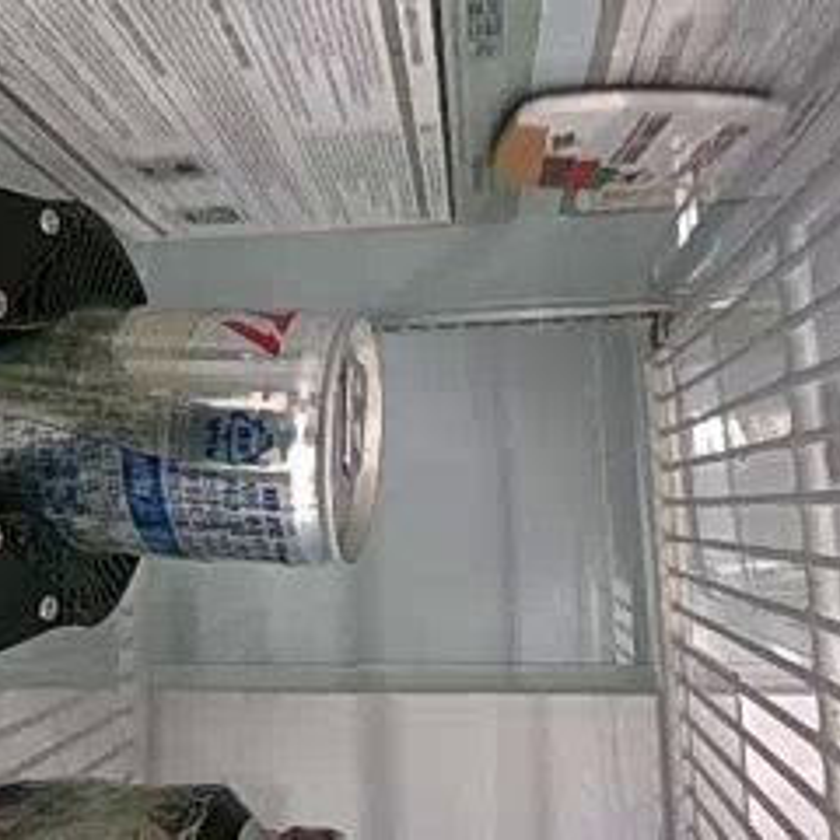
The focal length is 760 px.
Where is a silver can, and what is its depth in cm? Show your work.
Pixel: (173, 425)
Endpoints: (62, 528), (67, 321)
Size in the image = √((67 - 62)² + (528 - 321)²) = 207 px
Physical size ≈ 3.9 cm
Distance = focal length · physical size / size in the image = 760 · 3.9 / 207 = 14.3 cm
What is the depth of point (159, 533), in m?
0.142
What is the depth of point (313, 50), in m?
0.163
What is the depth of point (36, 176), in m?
0.219
